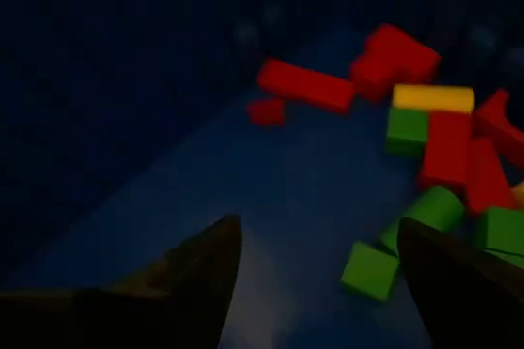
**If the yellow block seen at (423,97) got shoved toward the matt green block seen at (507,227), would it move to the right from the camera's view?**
yes

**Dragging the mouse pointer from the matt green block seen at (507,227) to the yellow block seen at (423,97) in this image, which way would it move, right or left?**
left

